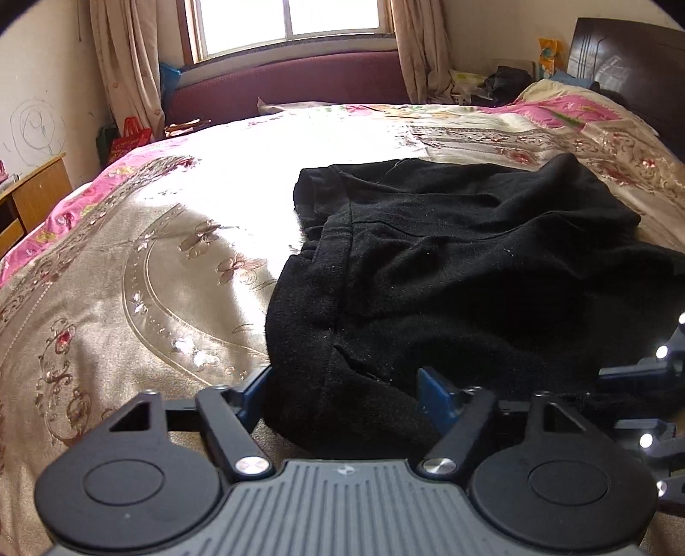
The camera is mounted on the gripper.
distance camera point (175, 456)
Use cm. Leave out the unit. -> 5.9
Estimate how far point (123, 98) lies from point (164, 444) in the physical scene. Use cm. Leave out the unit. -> 237.2
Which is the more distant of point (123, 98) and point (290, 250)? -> point (123, 98)
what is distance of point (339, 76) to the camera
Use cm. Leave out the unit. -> 163.8
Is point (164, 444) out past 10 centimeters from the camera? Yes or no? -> no
